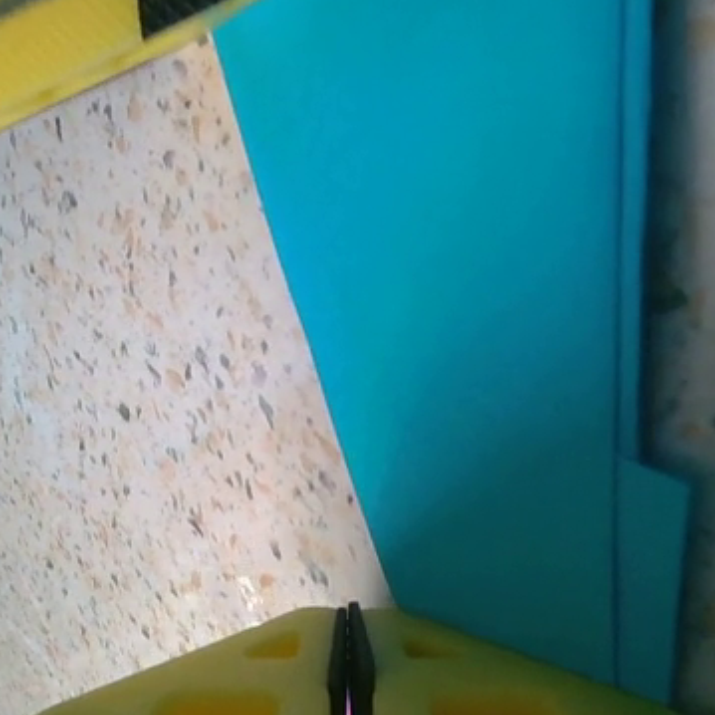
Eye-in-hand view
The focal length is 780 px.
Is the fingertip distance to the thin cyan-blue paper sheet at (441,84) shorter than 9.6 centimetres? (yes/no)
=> yes
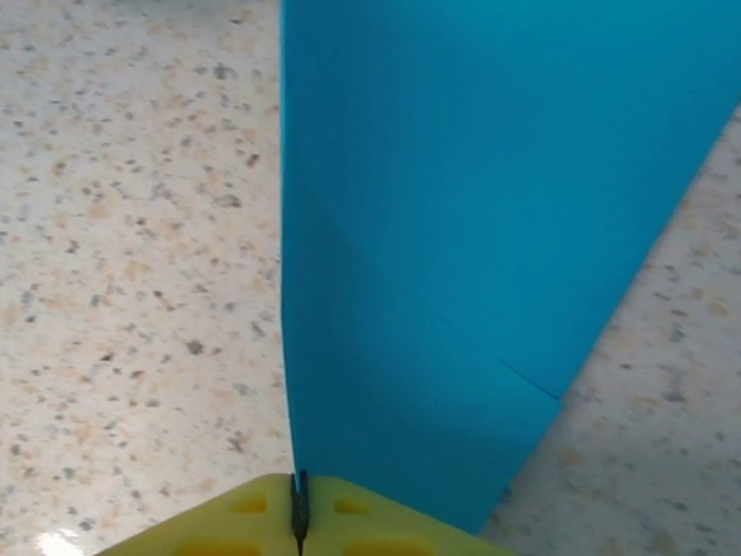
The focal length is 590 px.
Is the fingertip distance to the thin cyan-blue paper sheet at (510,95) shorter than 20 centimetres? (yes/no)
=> yes
